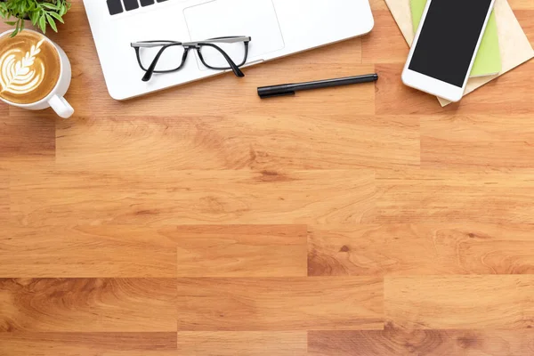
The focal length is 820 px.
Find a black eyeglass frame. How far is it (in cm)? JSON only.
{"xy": [186, 52], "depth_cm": 94.6}
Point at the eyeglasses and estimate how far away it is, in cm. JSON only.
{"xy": [181, 50], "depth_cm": 95.3}
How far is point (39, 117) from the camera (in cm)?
98.2
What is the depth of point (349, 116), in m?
0.981
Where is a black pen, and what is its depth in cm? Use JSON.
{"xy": [312, 85], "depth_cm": 97.2}
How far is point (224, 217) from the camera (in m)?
0.987
